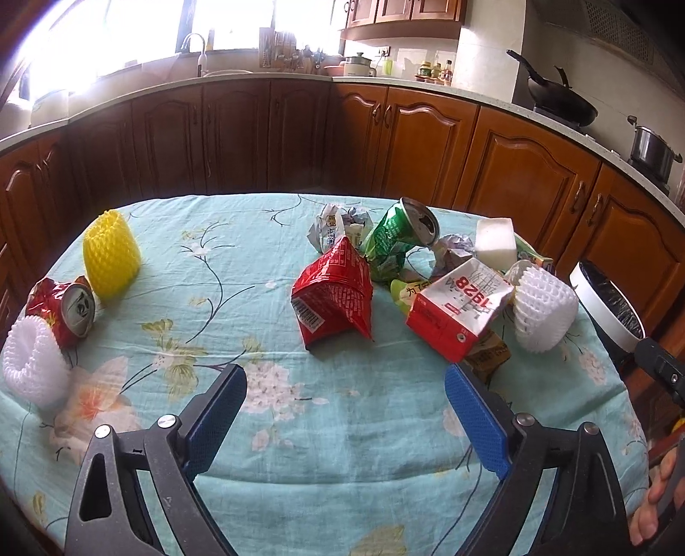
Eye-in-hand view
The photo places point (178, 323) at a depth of 19.5 cm.
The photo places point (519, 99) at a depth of 72.8 cm.
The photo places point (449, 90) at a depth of 70.1 cm.
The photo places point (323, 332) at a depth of 20.1 cm.
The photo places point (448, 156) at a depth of 85.5 cm.
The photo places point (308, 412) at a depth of 16.1 cm.
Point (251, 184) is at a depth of 130.7 cm.
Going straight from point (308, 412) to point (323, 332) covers 6.3 cm.
